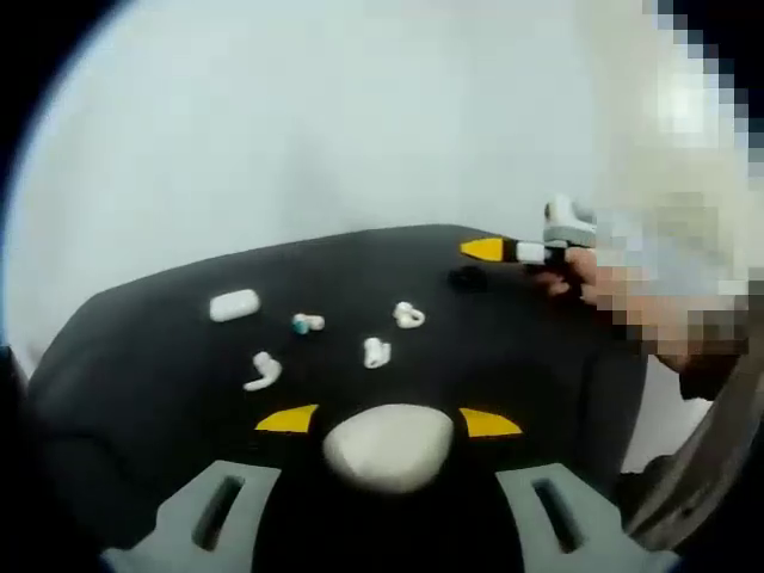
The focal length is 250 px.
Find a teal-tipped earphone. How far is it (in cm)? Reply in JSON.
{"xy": [307, 322], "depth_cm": 22.0}
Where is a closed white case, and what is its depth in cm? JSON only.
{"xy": [234, 306], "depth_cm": 23.5}
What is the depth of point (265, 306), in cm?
26.9
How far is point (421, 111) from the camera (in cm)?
65.0
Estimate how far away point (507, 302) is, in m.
0.29
